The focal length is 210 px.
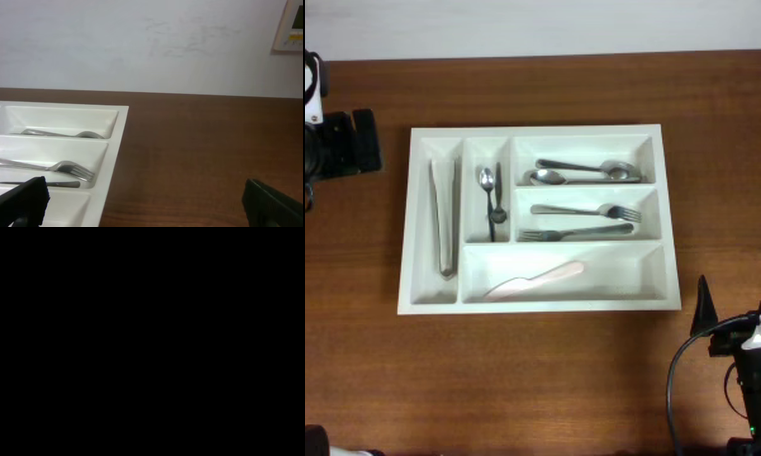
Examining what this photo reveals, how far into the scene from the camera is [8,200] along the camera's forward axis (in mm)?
68

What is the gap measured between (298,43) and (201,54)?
24.5 centimetres

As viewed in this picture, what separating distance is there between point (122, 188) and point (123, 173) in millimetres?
29

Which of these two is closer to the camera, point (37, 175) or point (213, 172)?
point (37, 175)

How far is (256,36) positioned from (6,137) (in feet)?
1.994

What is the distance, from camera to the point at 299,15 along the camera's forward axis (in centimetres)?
50.4

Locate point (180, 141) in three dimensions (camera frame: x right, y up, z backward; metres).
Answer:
(0.058, -0.056, -0.413)

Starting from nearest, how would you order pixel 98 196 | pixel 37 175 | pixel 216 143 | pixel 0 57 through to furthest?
pixel 98 196
pixel 37 175
pixel 216 143
pixel 0 57

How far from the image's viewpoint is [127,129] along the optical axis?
44.0cm

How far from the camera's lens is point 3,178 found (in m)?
0.301

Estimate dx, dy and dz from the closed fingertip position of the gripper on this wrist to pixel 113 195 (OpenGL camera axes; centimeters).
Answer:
(-5.1, -8.3, -19.7)

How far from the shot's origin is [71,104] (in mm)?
422

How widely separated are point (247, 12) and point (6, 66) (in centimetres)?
68.3

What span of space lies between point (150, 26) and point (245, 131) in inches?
13.66

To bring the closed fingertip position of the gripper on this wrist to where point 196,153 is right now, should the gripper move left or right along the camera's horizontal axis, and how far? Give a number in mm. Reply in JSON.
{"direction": "right", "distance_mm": 87}

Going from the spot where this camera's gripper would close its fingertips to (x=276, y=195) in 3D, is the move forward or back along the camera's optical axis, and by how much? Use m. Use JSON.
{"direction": "back", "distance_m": 0.019}

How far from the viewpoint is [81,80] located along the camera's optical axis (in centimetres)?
60.5

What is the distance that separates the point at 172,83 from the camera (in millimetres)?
607

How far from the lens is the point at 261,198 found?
8.2 centimetres

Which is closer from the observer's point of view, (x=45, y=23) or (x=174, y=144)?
(x=174, y=144)

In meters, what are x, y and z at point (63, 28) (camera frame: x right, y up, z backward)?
(-0.238, 0.227, -0.536)

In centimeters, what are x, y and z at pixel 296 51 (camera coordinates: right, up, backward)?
(38.6, 16.6, -55.6)

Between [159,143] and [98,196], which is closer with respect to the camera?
[98,196]

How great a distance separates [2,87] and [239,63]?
71.0 centimetres

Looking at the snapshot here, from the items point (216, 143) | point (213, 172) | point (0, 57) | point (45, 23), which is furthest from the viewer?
point (0, 57)

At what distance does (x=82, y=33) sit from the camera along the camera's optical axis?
541 millimetres

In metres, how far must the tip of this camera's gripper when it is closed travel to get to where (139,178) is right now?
0.238
